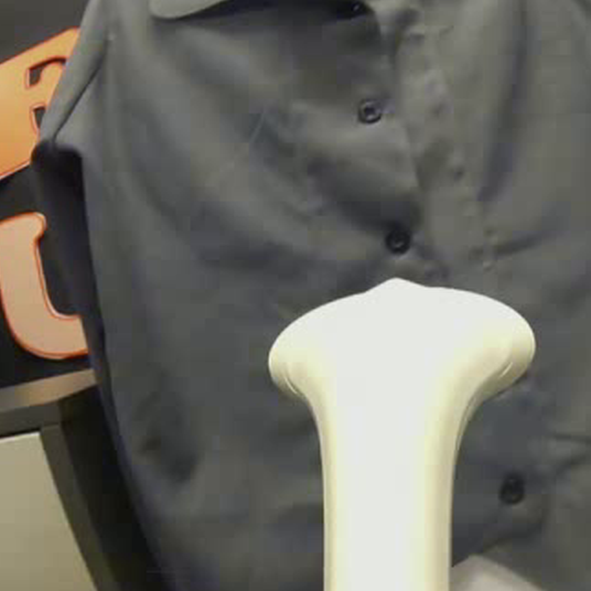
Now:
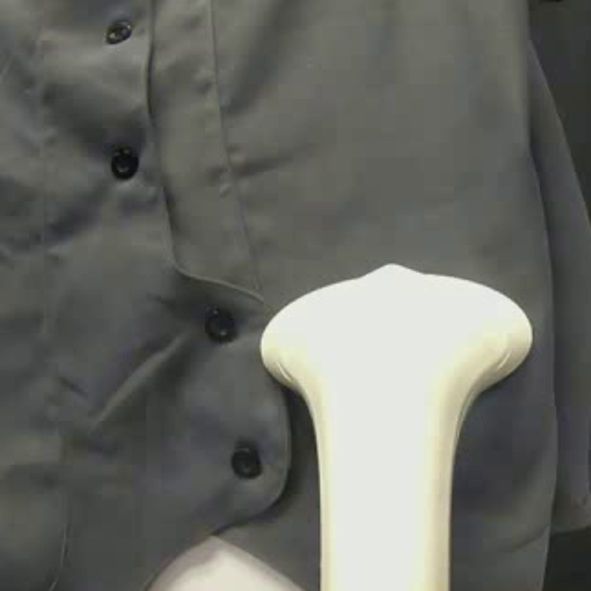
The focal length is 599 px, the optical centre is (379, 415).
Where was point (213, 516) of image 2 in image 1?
[476, 536]
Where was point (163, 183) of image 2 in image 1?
[437, 260]
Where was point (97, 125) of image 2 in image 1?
[370, 201]
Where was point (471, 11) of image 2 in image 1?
out of view
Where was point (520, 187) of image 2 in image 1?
out of view
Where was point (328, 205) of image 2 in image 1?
[569, 281]
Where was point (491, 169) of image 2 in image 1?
out of view
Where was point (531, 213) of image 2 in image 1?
out of view
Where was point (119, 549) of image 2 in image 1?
hidden
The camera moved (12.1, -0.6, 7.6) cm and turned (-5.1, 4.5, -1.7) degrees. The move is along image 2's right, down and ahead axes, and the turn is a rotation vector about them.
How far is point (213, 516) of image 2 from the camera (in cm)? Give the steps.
Match in image 1: (476, 536)
Lens distortion: too large to triangulate
Depth by eye ≈ 31.3 cm
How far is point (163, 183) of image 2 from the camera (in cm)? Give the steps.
Match in image 1: (437, 260)
Lens distortion: too large to triangulate
Depth by eye ≈ 26.8 cm
